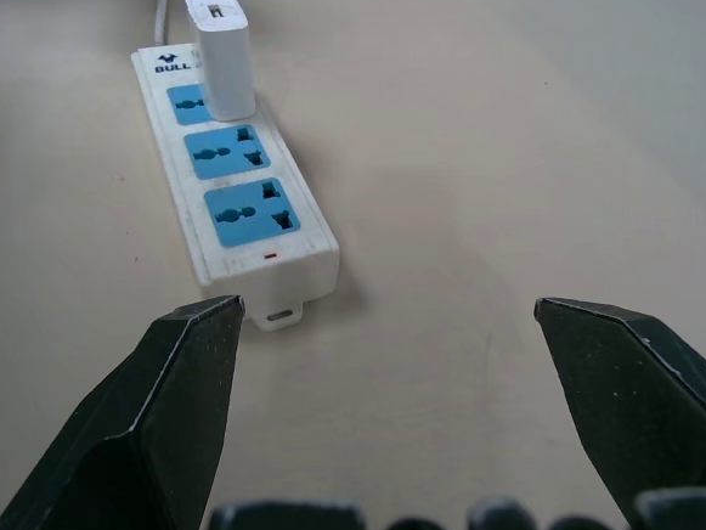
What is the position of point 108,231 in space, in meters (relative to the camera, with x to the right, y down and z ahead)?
(-0.114, -0.016, 0.223)

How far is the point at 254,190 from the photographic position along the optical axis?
0.203 m

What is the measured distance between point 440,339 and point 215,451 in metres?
0.137

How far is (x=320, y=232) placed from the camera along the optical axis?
0.624 ft

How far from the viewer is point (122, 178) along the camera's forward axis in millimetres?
249

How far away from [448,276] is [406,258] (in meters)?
0.022

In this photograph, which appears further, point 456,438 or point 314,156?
point 314,156

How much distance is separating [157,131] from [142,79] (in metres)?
0.050

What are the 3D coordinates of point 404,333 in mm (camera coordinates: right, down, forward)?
(22, 29, 206)

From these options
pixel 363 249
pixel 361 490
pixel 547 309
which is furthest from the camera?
pixel 363 249

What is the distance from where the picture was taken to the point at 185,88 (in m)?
0.247

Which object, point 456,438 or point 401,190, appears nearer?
point 456,438

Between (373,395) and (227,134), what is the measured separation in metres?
0.137

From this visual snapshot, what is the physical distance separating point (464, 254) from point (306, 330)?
0.088 meters

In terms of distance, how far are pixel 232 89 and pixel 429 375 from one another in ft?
0.518

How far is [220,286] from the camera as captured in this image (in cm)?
17.4

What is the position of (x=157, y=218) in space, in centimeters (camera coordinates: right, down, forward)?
(-9.7, -2.3, 23.6)

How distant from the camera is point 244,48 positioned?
0.216 m

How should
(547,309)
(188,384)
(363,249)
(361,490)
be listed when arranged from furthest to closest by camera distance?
1. (363,249)
2. (361,490)
3. (547,309)
4. (188,384)

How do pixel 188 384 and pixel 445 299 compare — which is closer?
pixel 188 384

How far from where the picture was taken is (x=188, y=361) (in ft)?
0.234

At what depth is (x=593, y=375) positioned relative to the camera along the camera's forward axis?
0.082 meters

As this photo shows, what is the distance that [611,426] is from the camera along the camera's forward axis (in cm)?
7.6
